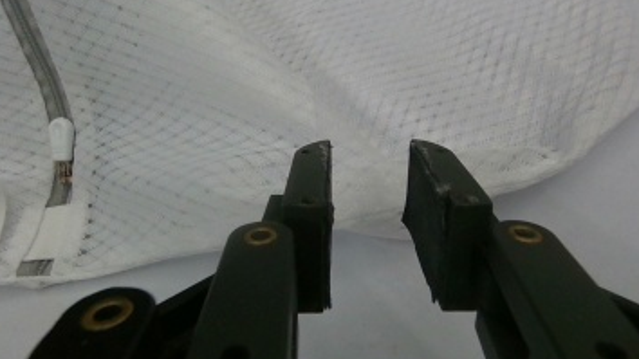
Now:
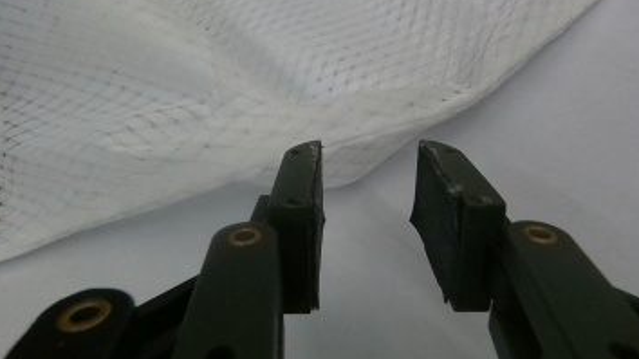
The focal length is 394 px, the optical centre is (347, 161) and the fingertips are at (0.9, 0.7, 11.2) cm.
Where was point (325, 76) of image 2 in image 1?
[408, 122]
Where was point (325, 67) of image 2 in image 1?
[408, 113]
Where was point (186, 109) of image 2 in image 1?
[282, 152]
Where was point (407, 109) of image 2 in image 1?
[497, 171]
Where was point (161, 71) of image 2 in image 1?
[253, 108]
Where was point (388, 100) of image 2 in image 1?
[476, 157]
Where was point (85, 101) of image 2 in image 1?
[179, 131]
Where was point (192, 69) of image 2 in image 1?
[285, 109]
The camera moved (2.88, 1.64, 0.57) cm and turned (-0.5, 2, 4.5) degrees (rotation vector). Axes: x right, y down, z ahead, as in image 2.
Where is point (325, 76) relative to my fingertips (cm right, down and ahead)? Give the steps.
Match in image 1: (408, 122)
Lens distortion: small
Corrected for the turn = (408, 122) rotated by (0.5, -2, -4.5) degrees = (391, 115)
Shift in x = 391 - 325 = 66 px
Pixels from centre = 391 - 347 = 44 px
Depth = (focal length * move right - pixels from centre * move ahead) / shift = (394 * 2.88 - 44 * 0.57) / 66 = (1134.72 - 25.08) / 66 = 1109.64 / 66 = 16.8 cm
Right of the camera = (x - centre x) * depth / focal length = (325 - 347) * 16.8 / 394 = -0.9 cm
Down from the camera = (y - centre y) * depth / focal length = (76 - 161) * 16.8 / 394 = -3.6 cm
From the fingertips = (right, down, depth) - fingertips = (-0.9, -3.6, 16.8) - (0.9, 0.7, 11.2) = (-1.8, -4.3, 5.6) cm
If I closed now, would that point be between the fingertips? no
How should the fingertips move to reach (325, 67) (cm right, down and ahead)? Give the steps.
Match in image 1: (408, 113)
Lens distortion: small
Corrected for the turn = (408, 113) rotated by (0.5, -2, -4.5) degrees = (390, 106)
Shift in x = 390 - 325 = 65 px
Pixels from centre = 390 - 347 = 43 px
Depth = (focal length * move right - pixels from centre * move ahead) / shift = (394 * 2.88 - 43 * 0.57) / 65 = (1134.72 - 24.51) / 65 = 1110.21 / 65 = 17.1 cm
Right of the camera = (x - centre x) * depth / focal length = (325 - 347) * 17.1 / 394 = -1.0 cm
Down from the camera = (y - centre y) * depth / focal length = (67 - 161) * 17.1 / 394 = -4.1 cm
From the fingertips = (right, down, depth) - fingertips = (-1.0, -4.1, 17.1) - (0.9, 0.7, 11.2) = (-1.9, -4.8, 5.9) cm
If I closed now, would that point be between the fingertips? no
